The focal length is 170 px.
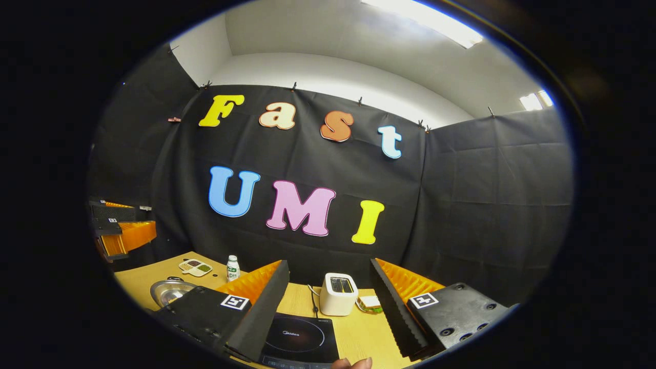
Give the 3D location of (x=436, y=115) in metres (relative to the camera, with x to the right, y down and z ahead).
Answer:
(1.367, -1.058, 1.587)

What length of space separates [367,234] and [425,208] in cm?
46.6

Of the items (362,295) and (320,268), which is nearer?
(362,295)

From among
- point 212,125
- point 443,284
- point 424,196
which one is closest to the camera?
point 443,284

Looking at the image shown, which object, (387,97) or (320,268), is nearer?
(320,268)

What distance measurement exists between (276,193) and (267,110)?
677 millimetres

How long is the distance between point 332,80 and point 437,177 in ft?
4.518

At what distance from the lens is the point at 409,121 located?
120.4 centimetres

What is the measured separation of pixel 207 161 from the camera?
0.849 metres

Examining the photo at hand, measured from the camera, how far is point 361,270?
3.181 ft

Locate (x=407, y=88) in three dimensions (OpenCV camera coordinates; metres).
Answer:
(0.984, -1.421, 1.558)

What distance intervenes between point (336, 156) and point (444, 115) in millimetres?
1822

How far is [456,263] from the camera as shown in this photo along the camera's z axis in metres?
0.643

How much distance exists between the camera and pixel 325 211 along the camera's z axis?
38.90 inches

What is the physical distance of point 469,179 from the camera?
0.756m

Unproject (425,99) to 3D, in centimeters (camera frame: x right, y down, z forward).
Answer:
(125.4, -132.0, 159.4)

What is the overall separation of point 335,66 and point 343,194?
63.79 inches

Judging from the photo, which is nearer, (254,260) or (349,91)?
(254,260)

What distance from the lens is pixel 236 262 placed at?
0.576 m

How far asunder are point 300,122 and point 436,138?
42.61 inches

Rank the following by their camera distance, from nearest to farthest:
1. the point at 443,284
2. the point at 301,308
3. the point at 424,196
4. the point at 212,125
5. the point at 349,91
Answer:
the point at 301,308, the point at 443,284, the point at 212,125, the point at 424,196, the point at 349,91

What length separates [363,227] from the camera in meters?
1.003

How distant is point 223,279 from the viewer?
1.908 feet
